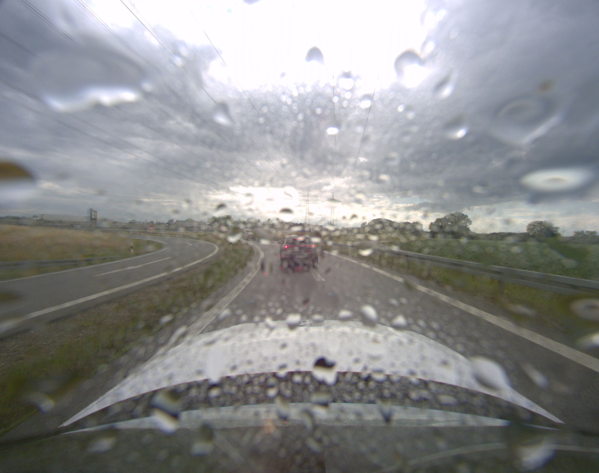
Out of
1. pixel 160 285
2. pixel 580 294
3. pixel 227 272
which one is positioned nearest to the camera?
pixel 580 294

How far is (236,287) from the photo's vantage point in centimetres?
665

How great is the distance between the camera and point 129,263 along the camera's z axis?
12.2 m

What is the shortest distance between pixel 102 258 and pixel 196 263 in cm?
1044

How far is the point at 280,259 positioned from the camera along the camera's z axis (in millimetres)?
9633

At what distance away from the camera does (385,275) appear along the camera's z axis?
7976 mm

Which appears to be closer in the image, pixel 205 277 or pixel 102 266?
pixel 205 277

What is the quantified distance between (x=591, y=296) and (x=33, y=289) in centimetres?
1260

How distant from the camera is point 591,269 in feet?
47.3

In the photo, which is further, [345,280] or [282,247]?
[282,247]

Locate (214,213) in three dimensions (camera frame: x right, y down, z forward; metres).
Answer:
(-13.65, -3.26, 34.17)

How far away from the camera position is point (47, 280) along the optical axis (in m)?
7.86

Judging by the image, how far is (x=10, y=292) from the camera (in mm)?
6183

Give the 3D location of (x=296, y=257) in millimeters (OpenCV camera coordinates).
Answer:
(-313, 905, 9375)

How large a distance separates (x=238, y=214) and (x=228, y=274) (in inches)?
1100

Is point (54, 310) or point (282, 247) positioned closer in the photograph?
point (54, 310)

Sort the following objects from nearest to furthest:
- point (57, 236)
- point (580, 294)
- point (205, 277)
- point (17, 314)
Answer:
point (580, 294), point (17, 314), point (205, 277), point (57, 236)

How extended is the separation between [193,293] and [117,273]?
206 inches

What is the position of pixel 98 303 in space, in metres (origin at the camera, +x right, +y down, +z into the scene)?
(-4.71, 1.55, 5.15)

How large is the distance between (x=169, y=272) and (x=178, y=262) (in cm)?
398

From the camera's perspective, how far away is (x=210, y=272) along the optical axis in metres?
8.71

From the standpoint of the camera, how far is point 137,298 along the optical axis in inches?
213

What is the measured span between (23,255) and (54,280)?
7.57 m
